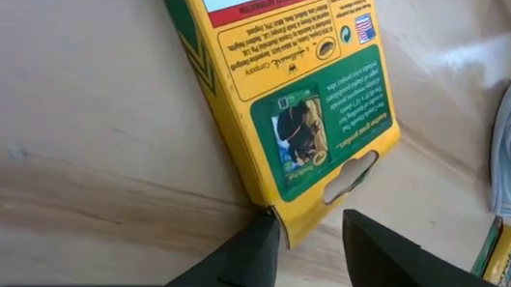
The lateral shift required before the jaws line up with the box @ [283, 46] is 0.9 centimetres left.
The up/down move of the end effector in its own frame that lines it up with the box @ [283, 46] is 5.7 centimetres up.
